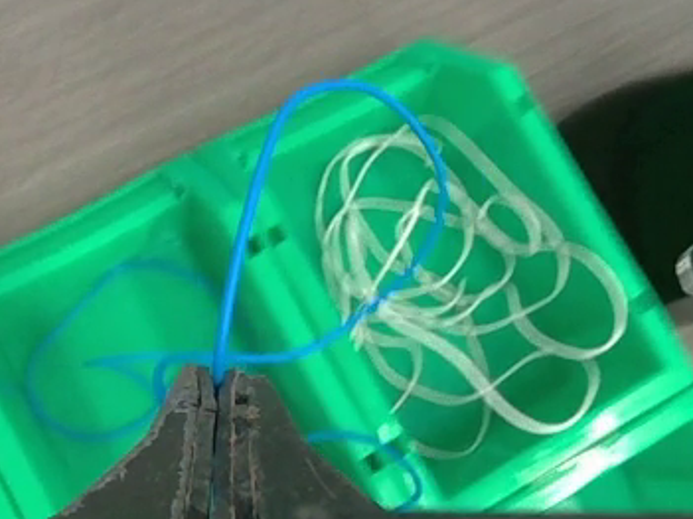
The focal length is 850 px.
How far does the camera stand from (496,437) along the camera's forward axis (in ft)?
1.23

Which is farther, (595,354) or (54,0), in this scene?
(54,0)

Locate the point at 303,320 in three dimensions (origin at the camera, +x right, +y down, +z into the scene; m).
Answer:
(-0.017, 0.022, 0.308)

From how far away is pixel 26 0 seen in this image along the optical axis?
39.3 cm

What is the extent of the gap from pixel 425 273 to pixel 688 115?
0.12 metres

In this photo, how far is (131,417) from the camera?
0.36 meters

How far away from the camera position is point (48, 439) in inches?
13.75

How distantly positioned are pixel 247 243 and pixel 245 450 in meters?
0.21

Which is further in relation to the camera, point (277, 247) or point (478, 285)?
point (478, 285)

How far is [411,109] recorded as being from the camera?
1.272ft

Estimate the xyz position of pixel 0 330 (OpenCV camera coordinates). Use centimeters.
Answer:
(-14.5, 3.0, 34.2)

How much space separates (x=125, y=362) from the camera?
1.203 feet

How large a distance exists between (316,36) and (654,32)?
175 mm

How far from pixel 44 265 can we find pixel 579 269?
0.692ft

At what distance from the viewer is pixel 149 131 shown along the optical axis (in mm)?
392

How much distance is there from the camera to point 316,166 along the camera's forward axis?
0.39 m

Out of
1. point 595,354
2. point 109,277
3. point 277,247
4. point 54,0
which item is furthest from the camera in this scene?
point 54,0

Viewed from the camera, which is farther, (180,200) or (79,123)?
(79,123)

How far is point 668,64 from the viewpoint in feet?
1.49

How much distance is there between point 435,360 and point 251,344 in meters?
0.10

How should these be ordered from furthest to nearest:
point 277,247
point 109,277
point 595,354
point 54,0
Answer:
1. point 54,0
2. point 109,277
3. point 595,354
4. point 277,247

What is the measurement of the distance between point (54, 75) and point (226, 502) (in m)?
0.35

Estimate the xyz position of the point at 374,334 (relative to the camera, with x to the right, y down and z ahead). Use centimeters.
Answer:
(1.1, 3.3, 37.9)
